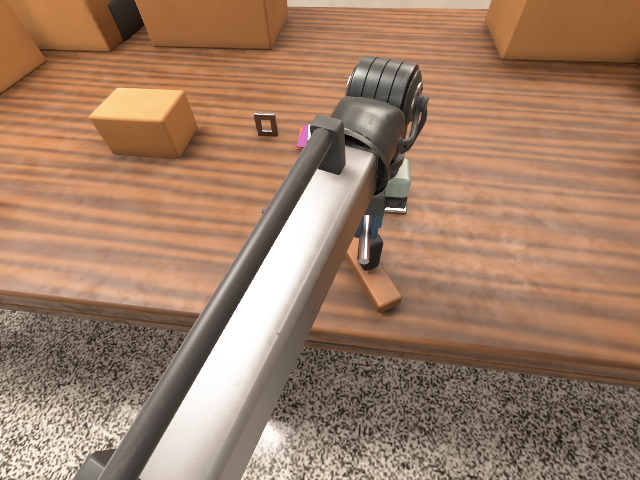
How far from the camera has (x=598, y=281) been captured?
60.6cm

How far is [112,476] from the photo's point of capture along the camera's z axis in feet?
0.439

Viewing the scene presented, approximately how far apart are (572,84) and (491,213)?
0.702 m

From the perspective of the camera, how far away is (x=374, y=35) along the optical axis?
4.310 ft

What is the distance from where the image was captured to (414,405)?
120.3cm

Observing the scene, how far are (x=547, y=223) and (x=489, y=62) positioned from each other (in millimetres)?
760

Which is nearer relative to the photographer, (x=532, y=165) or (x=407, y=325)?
(x=407, y=325)

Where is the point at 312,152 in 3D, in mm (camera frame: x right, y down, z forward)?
(-5, -57, 208)

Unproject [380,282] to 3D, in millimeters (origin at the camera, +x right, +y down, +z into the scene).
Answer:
(111, 78, 585)

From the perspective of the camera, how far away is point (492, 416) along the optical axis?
46.20 inches

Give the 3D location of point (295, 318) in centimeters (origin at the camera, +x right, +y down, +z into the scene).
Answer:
(-1.6, 5.1, 20.6)

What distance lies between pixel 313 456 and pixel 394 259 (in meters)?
0.875

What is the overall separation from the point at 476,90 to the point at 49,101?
1.418m

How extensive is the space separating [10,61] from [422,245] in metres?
1.525

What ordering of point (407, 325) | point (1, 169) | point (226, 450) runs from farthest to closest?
point (1, 169) > point (407, 325) > point (226, 450)

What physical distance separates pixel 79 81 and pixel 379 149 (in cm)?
136.5

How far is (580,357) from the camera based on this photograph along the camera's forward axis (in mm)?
524

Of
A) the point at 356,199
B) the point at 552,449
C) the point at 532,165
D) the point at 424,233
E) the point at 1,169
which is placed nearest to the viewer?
the point at 356,199

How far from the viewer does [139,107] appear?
80.5 centimetres

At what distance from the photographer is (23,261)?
26.56 inches

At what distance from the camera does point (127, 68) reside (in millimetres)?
1201

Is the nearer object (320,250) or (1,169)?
(320,250)
